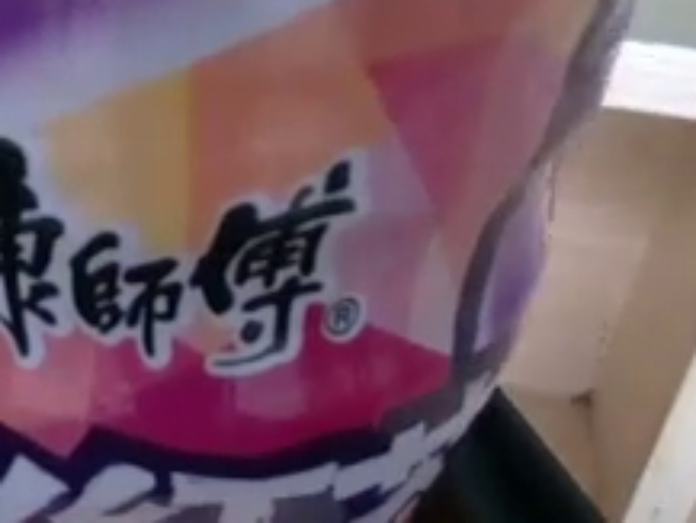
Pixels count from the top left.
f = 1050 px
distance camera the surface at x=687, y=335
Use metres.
0.367 m

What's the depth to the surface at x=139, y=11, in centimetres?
5.3 cm

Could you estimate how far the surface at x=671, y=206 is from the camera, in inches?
16.3 in

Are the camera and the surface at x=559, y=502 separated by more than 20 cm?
no

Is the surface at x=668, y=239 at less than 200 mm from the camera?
no

